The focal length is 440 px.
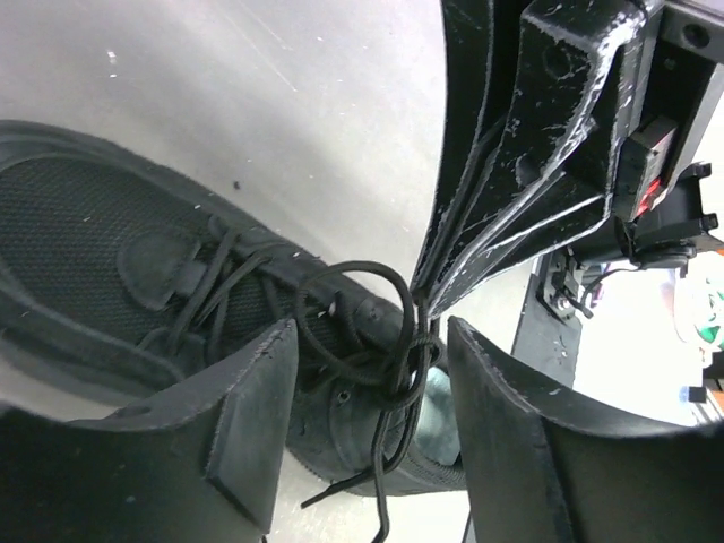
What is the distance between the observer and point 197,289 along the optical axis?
5.79 inches

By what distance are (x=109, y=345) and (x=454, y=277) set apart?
12.0 centimetres

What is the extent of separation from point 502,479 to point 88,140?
16.8 cm

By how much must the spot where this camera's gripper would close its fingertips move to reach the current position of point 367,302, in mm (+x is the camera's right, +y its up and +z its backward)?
(-1, 7, -24)

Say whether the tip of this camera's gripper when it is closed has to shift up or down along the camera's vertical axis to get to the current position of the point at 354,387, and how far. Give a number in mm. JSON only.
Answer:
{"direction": "down", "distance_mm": 22}

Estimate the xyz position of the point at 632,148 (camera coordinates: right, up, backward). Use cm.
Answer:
(7.8, 3.7, -12.9)

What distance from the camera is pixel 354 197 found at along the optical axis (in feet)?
1.009

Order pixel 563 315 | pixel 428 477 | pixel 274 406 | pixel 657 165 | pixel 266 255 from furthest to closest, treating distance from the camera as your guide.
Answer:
pixel 563 315 → pixel 428 477 → pixel 266 255 → pixel 657 165 → pixel 274 406

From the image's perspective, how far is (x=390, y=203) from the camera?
331 mm

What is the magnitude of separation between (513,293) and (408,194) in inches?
6.34

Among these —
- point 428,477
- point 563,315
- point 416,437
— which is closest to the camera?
point 428,477

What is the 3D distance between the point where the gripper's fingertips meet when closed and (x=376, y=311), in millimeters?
24

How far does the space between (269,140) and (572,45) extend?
0.204 m

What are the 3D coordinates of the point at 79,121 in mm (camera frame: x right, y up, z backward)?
(-132, 69, -200)

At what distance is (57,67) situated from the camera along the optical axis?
0.645 feet

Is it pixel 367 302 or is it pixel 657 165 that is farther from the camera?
pixel 367 302

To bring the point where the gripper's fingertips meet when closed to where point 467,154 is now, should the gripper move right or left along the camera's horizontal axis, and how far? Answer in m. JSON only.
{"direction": "right", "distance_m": 0.031}

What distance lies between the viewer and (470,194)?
0.147m

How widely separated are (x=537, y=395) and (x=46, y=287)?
141 millimetres

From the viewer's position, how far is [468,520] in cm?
34.8

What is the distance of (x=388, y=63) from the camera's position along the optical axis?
1.140ft

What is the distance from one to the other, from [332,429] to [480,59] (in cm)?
13.2

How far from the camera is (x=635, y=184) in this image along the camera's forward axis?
14.1cm

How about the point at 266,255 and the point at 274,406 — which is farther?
the point at 266,255

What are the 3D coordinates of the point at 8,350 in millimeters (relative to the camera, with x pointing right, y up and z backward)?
(-126, -27, -153)

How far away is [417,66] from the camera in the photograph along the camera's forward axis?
14.64 inches

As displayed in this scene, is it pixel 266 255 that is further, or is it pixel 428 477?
pixel 428 477
